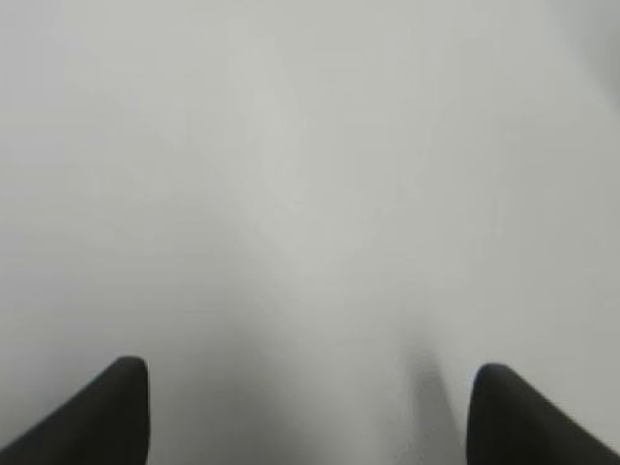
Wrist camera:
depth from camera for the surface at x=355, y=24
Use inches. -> That's 9.3 inches.
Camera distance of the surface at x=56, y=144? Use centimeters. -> 20.1 centimeters.
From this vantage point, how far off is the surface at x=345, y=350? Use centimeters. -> About 16.3 centimeters from the camera.
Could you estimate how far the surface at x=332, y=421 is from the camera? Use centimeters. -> Close to 15.3 centimeters.
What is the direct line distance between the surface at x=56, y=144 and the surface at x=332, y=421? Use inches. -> ~4.9 inches
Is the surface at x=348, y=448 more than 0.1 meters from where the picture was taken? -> yes
